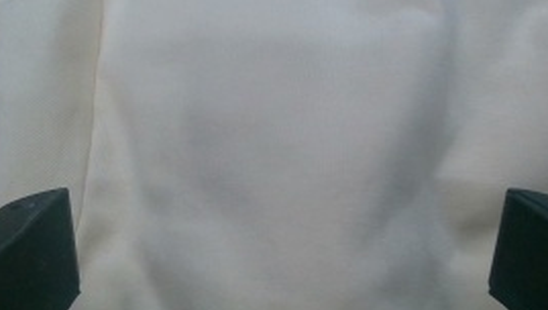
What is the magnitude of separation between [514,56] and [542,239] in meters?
0.076

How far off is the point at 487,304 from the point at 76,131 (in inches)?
4.84

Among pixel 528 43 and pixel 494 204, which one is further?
pixel 528 43

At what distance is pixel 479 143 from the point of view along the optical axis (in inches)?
5.03

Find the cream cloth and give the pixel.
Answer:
(345, 135)

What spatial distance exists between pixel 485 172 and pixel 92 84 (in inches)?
4.78

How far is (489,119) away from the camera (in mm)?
130

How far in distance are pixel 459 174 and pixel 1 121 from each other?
130 millimetres

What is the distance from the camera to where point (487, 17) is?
13.7 cm

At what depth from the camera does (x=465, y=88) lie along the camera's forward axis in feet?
0.436

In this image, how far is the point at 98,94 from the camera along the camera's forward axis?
14.4cm

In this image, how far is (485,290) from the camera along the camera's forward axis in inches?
4.23

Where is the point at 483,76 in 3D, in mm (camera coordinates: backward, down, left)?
(-134, -23, -61)

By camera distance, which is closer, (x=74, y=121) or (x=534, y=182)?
(x=534, y=182)

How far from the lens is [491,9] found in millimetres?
138

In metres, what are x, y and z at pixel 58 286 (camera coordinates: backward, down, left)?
(-0.078, 0.024, 0.040)

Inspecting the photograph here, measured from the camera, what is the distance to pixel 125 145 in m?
0.126
